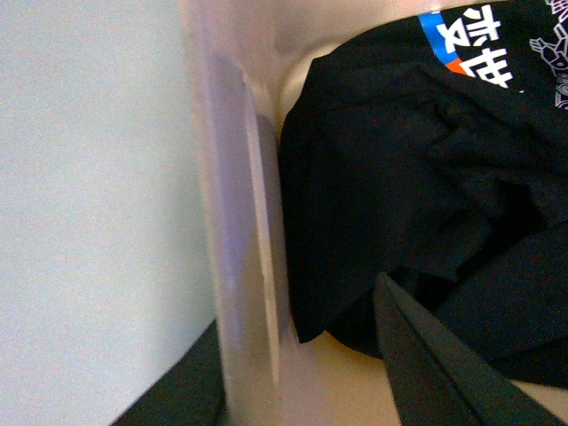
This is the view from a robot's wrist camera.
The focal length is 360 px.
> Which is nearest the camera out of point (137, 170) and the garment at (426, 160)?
the garment at (426, 160)
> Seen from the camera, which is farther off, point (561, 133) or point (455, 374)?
point (561, 133)
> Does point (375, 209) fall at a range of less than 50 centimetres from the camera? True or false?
true
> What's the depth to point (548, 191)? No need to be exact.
approx. 20 centimetres
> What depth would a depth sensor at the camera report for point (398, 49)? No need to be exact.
approx. 22 centimetres
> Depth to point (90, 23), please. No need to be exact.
approx. 26 centimetres
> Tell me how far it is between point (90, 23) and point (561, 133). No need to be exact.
approx. 32 centimetres
